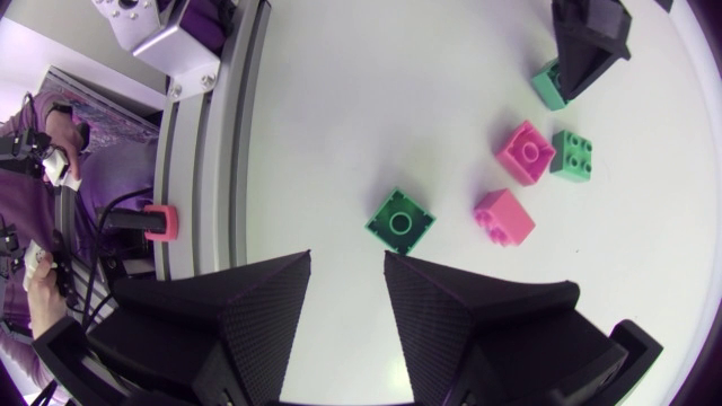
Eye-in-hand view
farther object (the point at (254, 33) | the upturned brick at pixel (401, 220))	the point at (254, 33)
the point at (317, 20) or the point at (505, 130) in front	the point at (505, 130)
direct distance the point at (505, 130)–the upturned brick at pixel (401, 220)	0.11 meters
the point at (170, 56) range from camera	0.14 meters
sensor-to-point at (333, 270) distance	0.18 meters
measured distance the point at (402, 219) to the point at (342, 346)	0.11 meters
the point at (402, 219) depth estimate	0.15 meters
